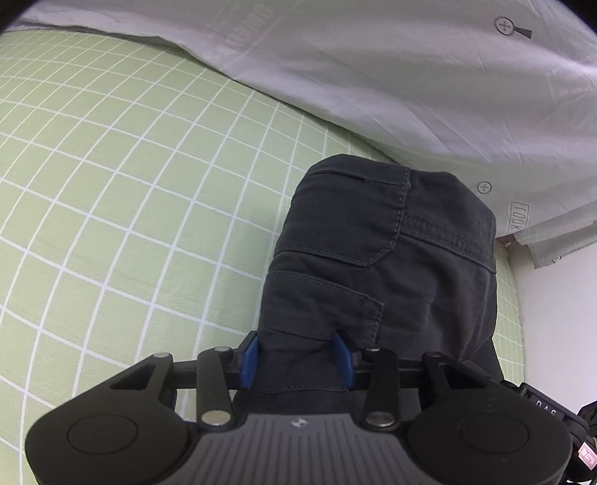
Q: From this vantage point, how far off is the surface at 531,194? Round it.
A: 35 centimeters
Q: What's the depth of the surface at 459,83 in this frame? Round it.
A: 24 centimeters
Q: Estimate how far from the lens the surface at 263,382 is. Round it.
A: 13 centimeters
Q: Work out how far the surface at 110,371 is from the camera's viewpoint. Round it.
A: 14 centimeters
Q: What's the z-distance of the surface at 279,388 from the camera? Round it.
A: 13 centimeters
